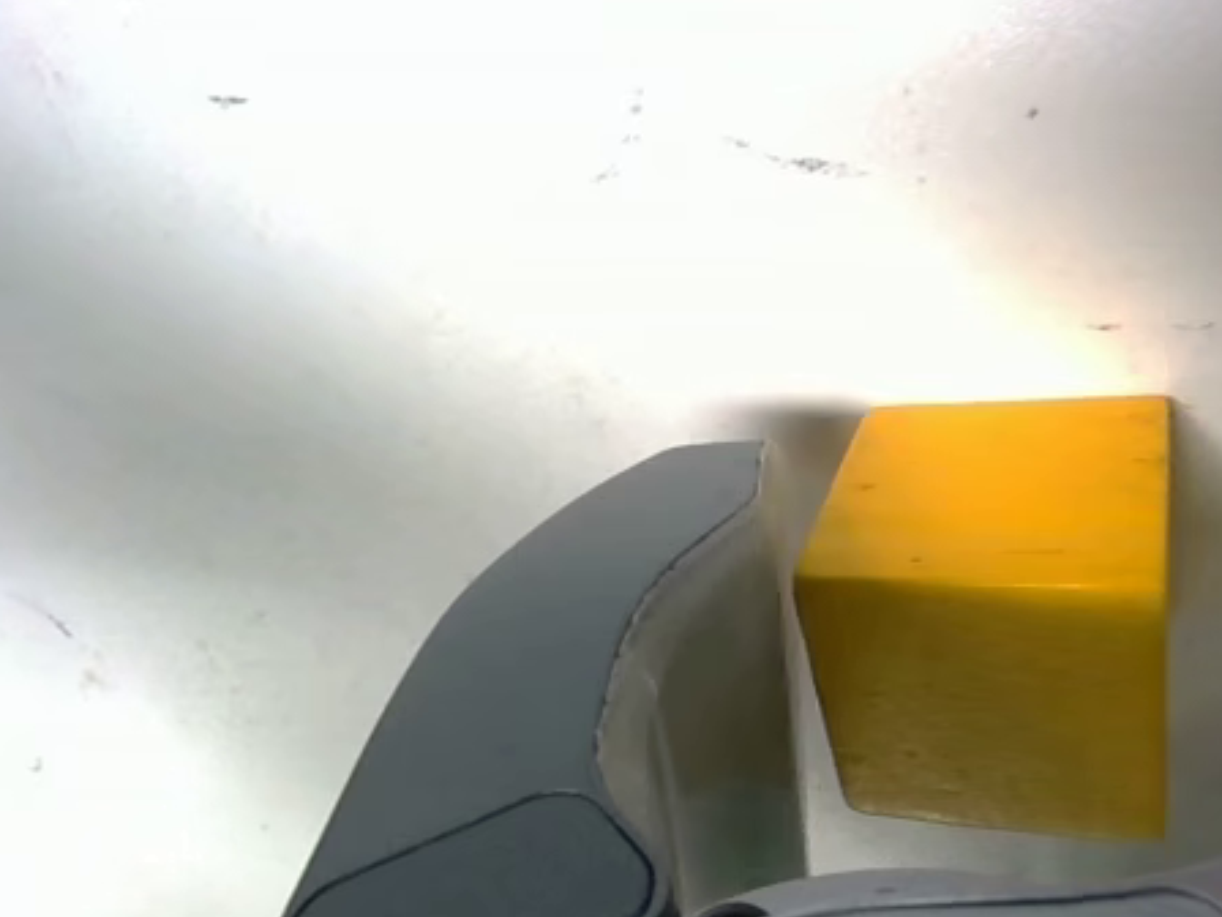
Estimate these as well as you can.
### Give me the depth of the yellow cube.
(1) 111 mm (2) 63 mm
1

### What's the actual width across the yellow cube?
(1) 75 mm (2) 20 mm (3) 10 mm (4) 39 mm
4

